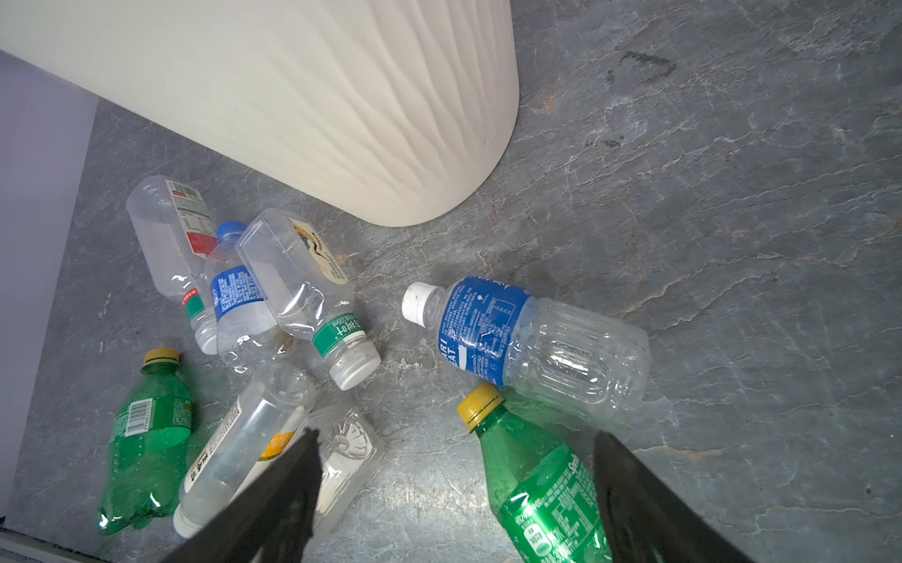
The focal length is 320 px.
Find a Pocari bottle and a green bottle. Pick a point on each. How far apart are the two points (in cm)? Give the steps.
Pocari bottle: at (571, 356), depth: about 17.9 cm
Green bottle: at (151, 429), depth: about 31.2 cm
Offset across the image: about 38.0 cm
Depth offset = 31.2 - 17.9 = 13.3 cm
Straight-line distance = sqrt(offset across the image^2 + depth offset^2) = sqrt(38.0^2 + 13.3^2) = 40.3 cm
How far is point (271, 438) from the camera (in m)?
0.264
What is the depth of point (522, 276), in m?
0.259
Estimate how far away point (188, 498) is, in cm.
26.2
